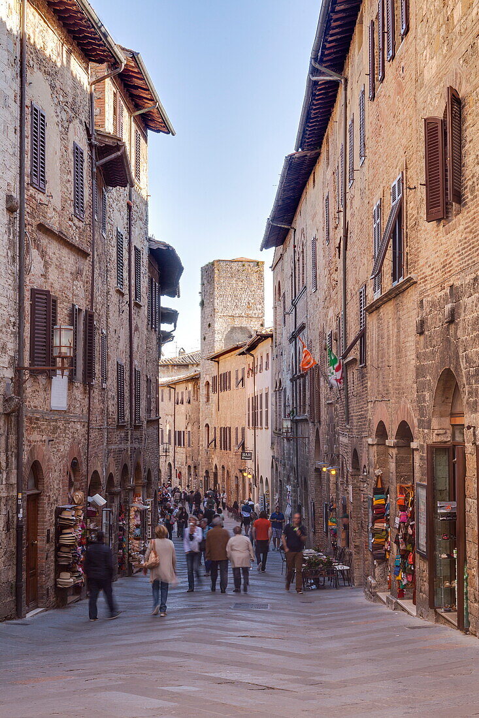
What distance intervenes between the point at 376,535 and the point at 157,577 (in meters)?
3.94

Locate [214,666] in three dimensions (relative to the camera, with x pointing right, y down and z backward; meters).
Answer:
(-0.25, 3.16, -8.89)

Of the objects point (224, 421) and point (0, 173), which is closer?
point (0, 173)

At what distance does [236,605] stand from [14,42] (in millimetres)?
10085

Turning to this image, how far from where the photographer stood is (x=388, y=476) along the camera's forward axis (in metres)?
15.1

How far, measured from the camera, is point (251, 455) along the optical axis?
49.1m

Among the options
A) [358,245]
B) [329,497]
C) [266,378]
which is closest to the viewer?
[358,245]

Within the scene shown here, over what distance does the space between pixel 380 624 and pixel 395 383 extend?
12.5 ft

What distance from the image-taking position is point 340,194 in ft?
68.3

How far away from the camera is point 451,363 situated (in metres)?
10.3

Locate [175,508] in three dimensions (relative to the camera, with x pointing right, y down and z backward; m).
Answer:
(-3.30, 7.70, -44.72)

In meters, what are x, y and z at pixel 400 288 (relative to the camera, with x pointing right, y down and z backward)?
(2.43, -1.07, -13.05)

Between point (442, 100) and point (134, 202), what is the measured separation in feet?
52.7

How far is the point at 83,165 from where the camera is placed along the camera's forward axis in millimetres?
18672

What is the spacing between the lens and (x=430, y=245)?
36.9 feet

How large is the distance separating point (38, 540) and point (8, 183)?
20.4 feet

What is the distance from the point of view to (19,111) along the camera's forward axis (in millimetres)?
14250

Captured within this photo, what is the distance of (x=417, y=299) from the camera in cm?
1208

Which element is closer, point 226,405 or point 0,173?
point 0,173

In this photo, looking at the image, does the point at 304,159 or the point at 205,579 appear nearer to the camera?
the point at 205,579

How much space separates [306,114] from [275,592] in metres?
12.5

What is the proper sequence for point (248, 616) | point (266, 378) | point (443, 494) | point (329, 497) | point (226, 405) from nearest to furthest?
point (443, 494) < point (248, 616) < point (329, 497) < point (266, 378) < point (226, 405)

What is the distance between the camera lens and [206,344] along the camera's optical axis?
63594 millimetres
